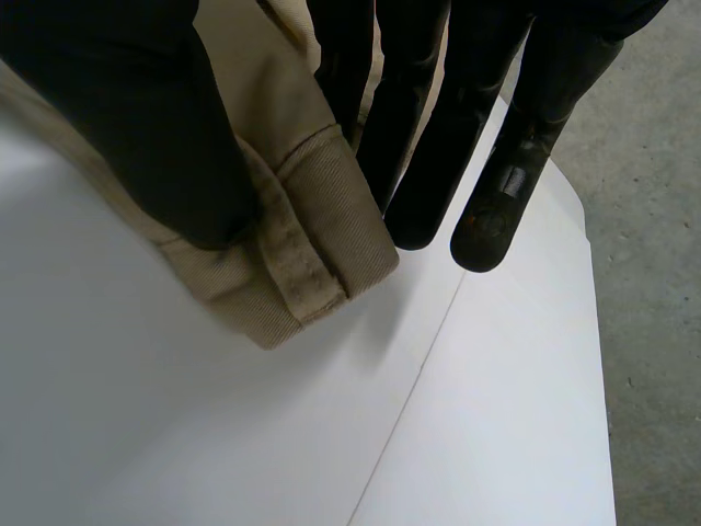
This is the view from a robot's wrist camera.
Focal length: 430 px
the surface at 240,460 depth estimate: 10.5 centimetres
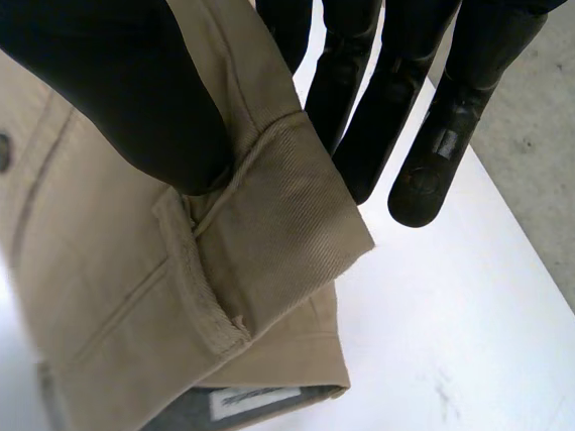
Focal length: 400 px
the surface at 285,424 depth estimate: 28.1 centimetres
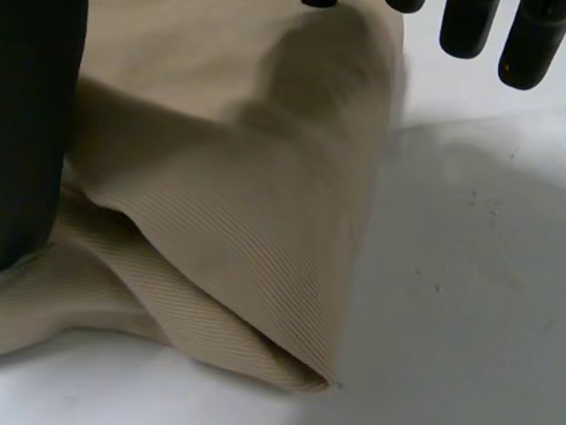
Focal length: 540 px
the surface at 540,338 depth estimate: 25.3 centimetres
